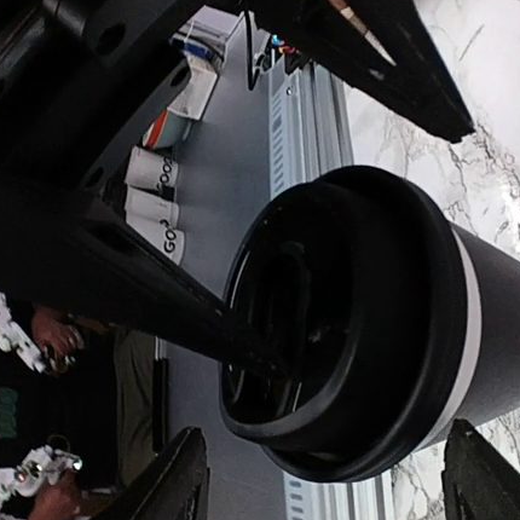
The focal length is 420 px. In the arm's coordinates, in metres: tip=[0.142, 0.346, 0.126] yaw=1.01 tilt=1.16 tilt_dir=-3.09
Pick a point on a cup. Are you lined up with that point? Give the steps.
Cup: pixel (410, 328)
Going straight down, the gripper lands at: (326, 449)
Offset right in the picture ≈ 0.026 m
Offset up in the picture ≈ 0.027 m
Picture right, in the arm's axes = (cos(yaw), sin(yaw)) = (cos(1.01), sin(1.01)) = (0.532, 0.847)
Picture up, in the arm's axes = (-sin(yaw), cos(yaw)) = (-0.847, 0.532)
Move = offset right · picture right + offset up · picture up = 0.026 · (0.532, 0.847) + 0.027 · (-0.847, 0.532) = (-0.009, 0.036) m
New position = tip + move = (0.142, 0.346) + (-0.009, 0.036) = (0.133, 0.382) m
Length of the move = √((-0.009)² + 0.036²) = 0.037 m
Lined up (within 0.02 m)? 0.037 ≥ 0.02, so no
